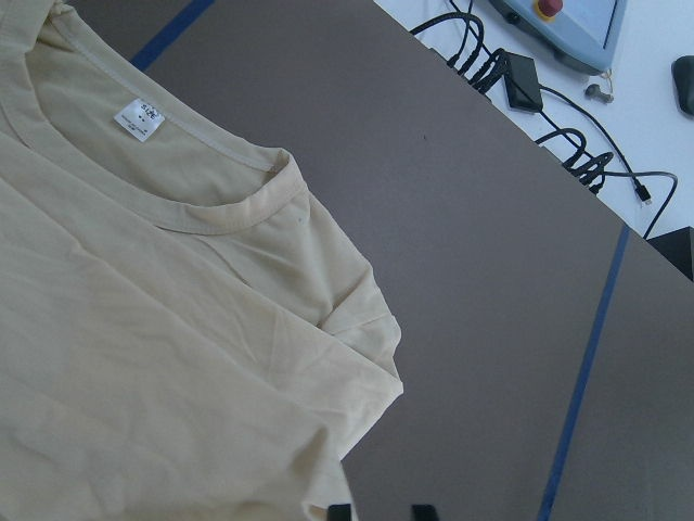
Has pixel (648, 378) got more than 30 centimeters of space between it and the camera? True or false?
true
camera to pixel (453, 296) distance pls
about 37.3 centimeters
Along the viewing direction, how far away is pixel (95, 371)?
about 26.0 centimeters
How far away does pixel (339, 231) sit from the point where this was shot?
about 34.1 centimeters
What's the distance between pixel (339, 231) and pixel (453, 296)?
about 10.1 centimeters
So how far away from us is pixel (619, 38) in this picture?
about 73.6 centimeters
